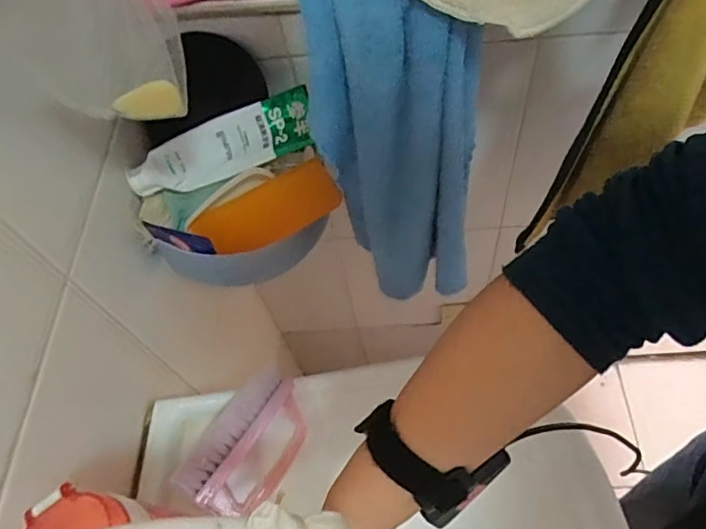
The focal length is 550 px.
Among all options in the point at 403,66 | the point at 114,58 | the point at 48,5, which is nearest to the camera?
the point at 48,5

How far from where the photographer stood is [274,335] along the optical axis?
107.7 centimetres

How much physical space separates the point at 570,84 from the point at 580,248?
0.410 m

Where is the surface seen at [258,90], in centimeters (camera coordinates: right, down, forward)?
(-8.7, -16.4, 52.0)

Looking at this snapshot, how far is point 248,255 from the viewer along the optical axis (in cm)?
54.5

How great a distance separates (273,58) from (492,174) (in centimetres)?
33.8

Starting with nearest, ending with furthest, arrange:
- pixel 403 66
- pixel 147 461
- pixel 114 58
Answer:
pixel 114 58, pixel 403 66, pixel 147 461

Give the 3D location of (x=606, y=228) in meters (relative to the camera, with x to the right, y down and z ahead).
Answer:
(0.125, -0.018, 0.260)

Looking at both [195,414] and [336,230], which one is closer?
[195,414]

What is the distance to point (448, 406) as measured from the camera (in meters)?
0.301

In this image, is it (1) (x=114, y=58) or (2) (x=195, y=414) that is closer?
(1) (x=114, y=58)

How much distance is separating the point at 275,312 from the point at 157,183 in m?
0.556

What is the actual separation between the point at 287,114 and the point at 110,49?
204 mm

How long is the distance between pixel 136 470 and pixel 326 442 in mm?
174

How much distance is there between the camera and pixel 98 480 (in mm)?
493

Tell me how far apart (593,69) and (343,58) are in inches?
13.70

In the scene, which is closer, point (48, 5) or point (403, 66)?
point (48, 5)

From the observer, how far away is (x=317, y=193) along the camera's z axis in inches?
20.15

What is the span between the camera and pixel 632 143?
0.414 m

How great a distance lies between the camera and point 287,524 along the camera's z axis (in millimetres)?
240

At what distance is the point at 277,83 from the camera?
0.578 meters

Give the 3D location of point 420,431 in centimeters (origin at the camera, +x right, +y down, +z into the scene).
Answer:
(3.9, 9.4, 30.4)

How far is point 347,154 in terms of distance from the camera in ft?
1.433
